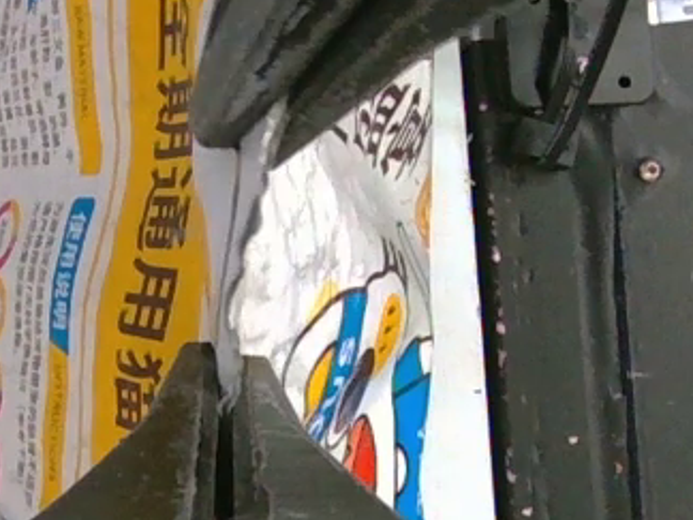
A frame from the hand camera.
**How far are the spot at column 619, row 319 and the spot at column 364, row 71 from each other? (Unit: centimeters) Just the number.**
35.1

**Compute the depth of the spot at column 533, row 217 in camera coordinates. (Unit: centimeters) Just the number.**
43.1

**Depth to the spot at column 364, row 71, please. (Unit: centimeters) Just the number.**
11.4

